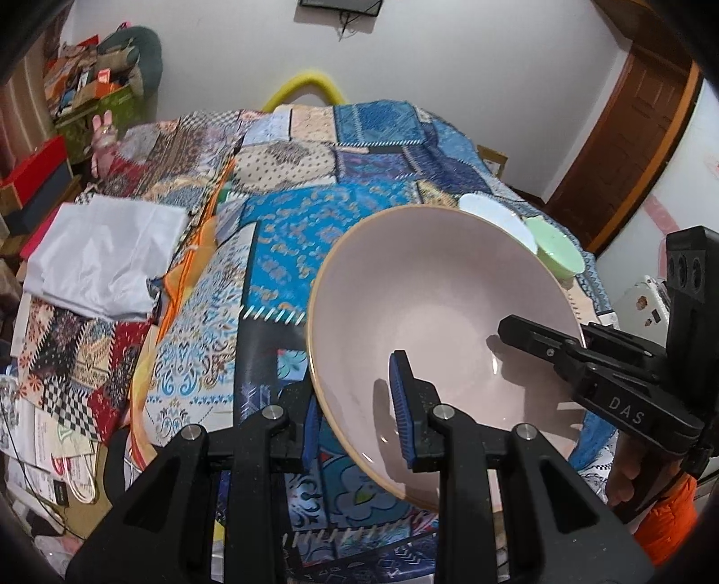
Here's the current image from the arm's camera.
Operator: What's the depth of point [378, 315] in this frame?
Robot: 6 in
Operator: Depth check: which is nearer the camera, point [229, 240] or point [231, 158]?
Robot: point [229, 240]
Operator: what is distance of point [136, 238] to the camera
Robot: 16 in
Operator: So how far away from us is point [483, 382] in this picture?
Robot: 6 in
